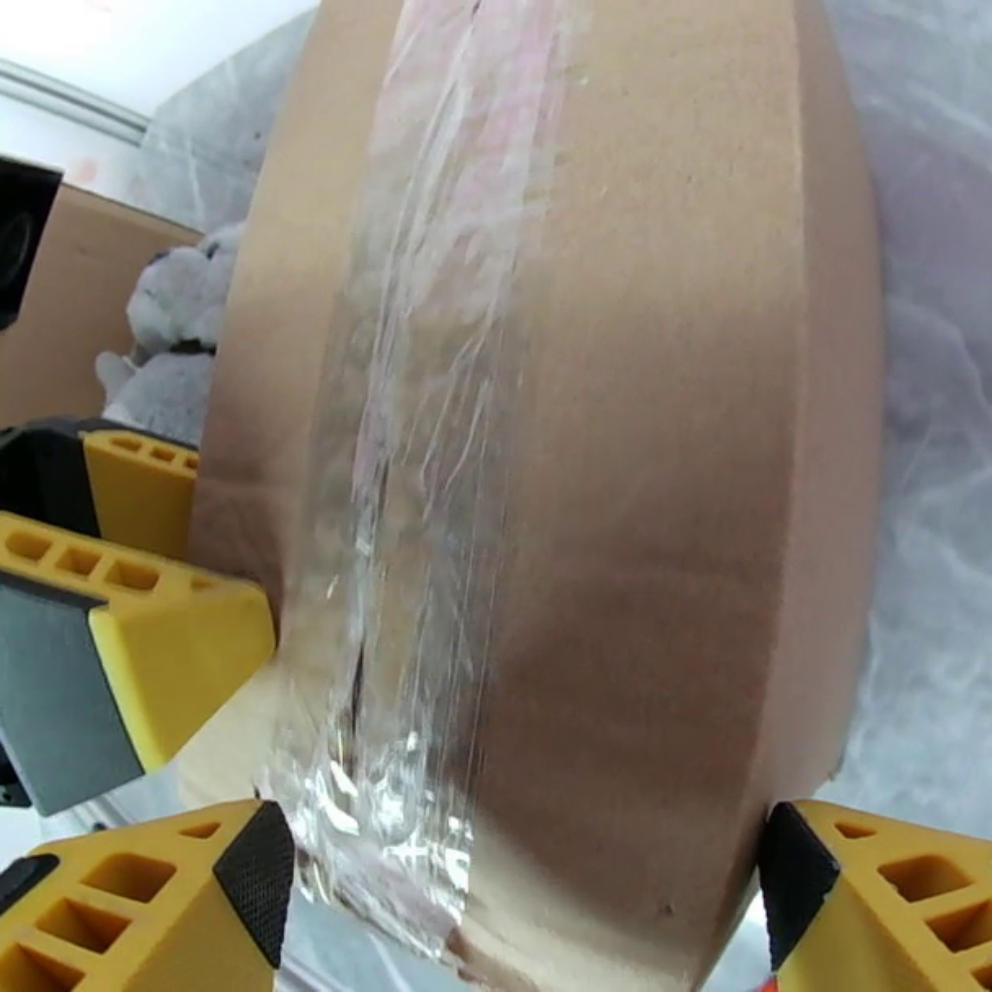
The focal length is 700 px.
- Which way is the box at (544, 439) from the fingertips, left or right, and how far (meters)? Answer in a sentence.
- That's 0.001 m right.
- wrist view, how much up or down to line the jaws with the white plush toy (meters)? Answer in a sentence.
- You need 0.003 m up.
- The gripper needs to line up with the white plush toy; what side-to-side move does that take (meters)? Tell me briefly.
- Maybe 0.166 m left.
- wrist view, how much up or down to line the jaws with the box at (544, 439) (meters)? Tell me briefly.
- Roughly 0.048 m up.
- Does the TCP fall short of the white plush toy after 0.1 m along its heading? Answer yes or no.
- yes
